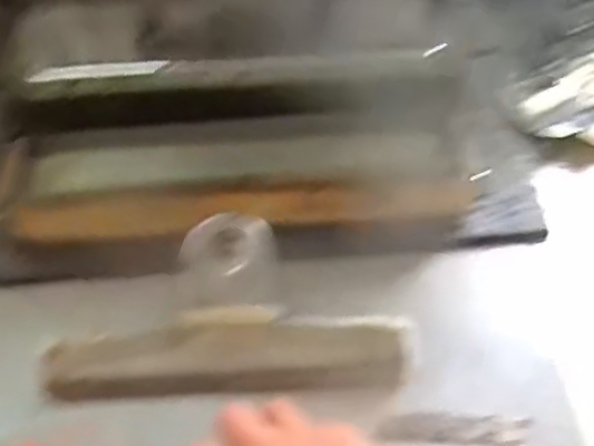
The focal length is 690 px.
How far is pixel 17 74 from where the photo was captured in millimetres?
514

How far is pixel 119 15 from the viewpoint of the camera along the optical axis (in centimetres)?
64.5

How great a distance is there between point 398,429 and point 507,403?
0.074 m

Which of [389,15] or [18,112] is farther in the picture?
[389,15]

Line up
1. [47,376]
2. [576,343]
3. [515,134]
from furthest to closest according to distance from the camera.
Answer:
[515,134] > [576,343] > [47,376]

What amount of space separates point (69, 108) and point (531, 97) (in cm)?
37.1

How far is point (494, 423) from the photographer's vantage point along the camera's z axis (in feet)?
1.428

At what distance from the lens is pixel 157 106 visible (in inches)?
19.83

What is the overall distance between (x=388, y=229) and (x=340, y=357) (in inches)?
4.54

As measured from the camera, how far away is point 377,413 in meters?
0.437

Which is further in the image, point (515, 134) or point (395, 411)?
point (515, 134)

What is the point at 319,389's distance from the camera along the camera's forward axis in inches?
17.63

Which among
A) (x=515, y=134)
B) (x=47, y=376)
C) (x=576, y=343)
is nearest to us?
(x=47, y=376)

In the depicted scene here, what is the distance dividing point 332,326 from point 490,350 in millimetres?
114

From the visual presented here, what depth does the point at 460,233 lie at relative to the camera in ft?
1.666

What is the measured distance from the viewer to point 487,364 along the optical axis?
46.3 cm

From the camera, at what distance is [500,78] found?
58.7 centimetres

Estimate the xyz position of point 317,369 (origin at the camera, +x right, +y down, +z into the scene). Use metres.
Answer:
(0.013, 0.095, 0.447)

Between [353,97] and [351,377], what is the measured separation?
20.3 cm

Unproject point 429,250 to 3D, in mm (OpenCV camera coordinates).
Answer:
(98, 20, 509)

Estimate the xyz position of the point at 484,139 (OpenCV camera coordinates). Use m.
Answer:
(0.150, -0.066, 0.553)

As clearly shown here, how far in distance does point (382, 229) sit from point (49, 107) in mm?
254
